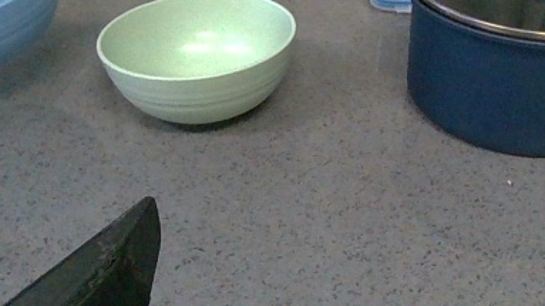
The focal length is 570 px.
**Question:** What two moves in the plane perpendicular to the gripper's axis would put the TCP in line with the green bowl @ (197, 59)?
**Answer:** Left by 4.6 in, down by 5.3 in.

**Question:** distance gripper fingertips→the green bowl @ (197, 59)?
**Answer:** 14.4 in.

